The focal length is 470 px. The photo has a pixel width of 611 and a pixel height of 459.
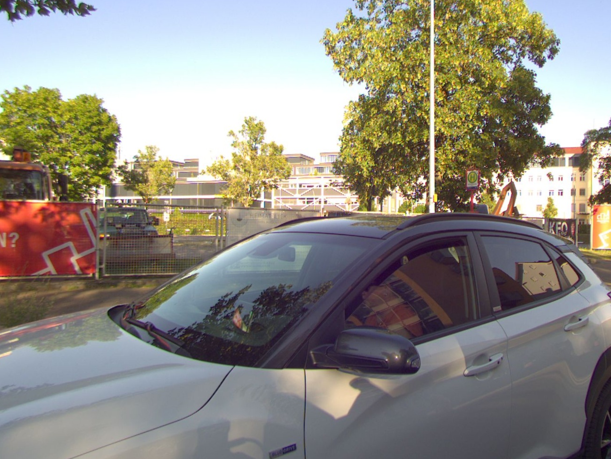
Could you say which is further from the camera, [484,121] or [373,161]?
[373,161]

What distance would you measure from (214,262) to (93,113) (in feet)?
96.1

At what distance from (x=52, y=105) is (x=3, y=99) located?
276cm

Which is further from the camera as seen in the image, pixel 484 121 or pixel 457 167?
pixel 457 167

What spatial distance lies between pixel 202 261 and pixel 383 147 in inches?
689

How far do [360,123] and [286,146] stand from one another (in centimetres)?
1533

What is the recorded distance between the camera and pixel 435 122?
47.1ft

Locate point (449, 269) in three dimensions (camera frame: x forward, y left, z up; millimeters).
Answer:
(3561, -1109, -295)

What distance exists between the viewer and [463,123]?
15.4 meters

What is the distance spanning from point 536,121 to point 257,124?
63.4 feet

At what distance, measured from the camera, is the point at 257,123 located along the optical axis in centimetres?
3183

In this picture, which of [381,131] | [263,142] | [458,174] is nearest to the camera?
[381,131]

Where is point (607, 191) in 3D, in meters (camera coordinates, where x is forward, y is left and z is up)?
(38.50, -25.62, 3.12)

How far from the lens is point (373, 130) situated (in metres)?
16.1

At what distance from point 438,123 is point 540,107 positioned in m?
3.63

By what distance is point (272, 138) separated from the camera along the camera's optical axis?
32.0m

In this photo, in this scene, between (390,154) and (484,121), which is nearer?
(484,121)

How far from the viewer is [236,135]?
104 ft

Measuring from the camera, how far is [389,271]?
3718 millimetres

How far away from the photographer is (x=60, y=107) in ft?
89.3

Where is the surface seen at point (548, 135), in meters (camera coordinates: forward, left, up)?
(16.05, -8.53, 3.19)

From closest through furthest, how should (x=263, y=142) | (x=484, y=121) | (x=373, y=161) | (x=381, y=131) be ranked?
(x=484, y=121) → (x=381, y=131) → (x=373, y=161) → (x=263, y=142)

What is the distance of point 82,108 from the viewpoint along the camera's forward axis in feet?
92.7
